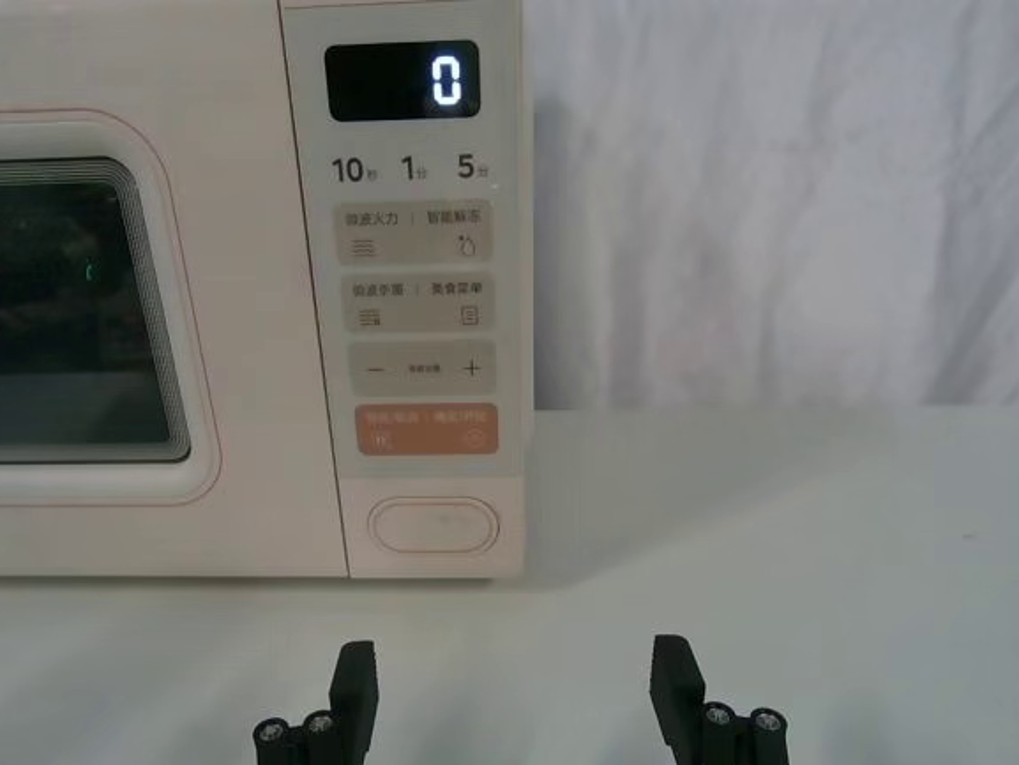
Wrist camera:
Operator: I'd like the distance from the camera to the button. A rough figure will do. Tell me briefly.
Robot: Roughly 31 cm.
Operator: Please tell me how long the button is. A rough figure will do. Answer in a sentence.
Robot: I'd say 6 cm.
